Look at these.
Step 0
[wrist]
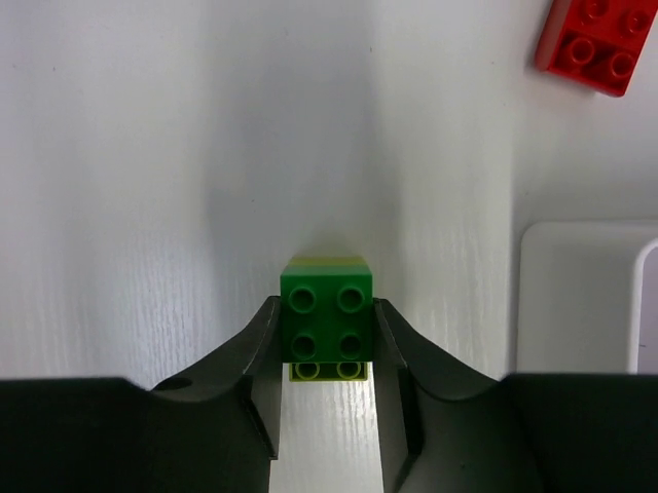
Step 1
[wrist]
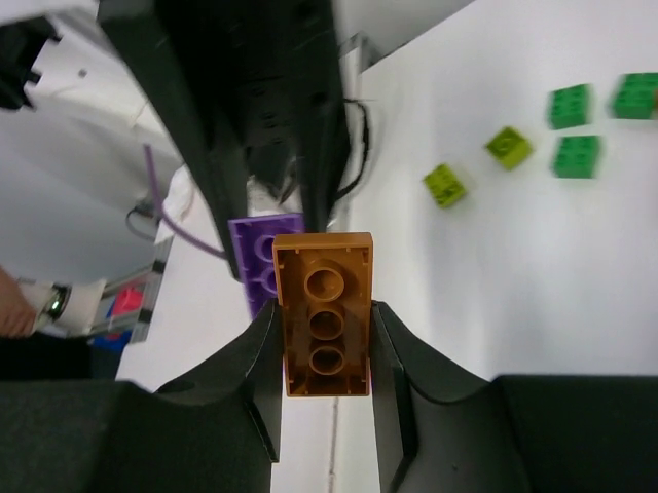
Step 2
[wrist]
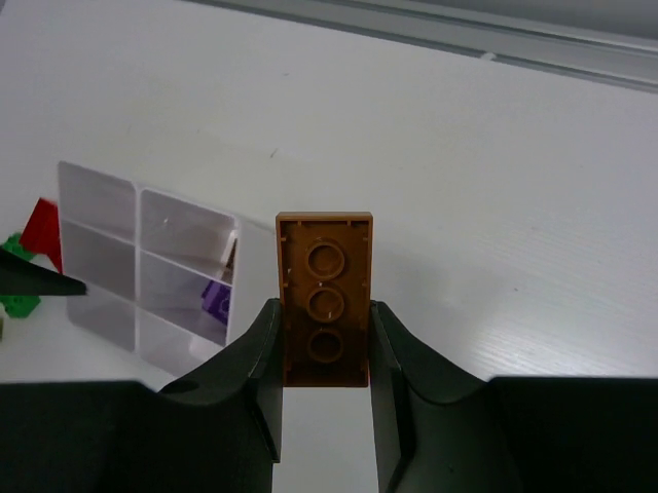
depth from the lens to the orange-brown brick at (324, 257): ~0.134 m
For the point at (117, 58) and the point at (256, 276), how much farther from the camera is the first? ~0.210 m
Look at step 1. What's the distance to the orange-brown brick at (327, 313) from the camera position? ~0.136 m
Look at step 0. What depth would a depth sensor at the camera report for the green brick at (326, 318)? ~0.140 m
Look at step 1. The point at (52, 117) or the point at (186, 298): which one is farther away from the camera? the point at (52, 117)
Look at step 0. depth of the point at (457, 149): ~0.169 m
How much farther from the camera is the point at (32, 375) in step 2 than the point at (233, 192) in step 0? 0.312 m
